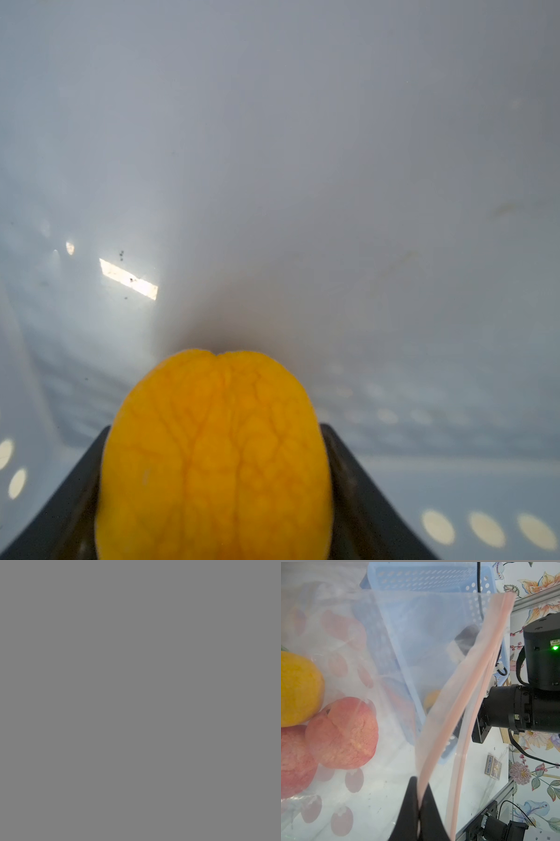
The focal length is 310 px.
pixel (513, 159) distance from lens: 8.6 centimeters.
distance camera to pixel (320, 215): 8.7 centimeters.
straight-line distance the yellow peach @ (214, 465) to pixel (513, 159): 9.3 centimeters.
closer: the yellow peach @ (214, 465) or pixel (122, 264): The yellow peach @ (214, 465).
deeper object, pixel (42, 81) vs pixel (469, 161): Pixel (469, 161).
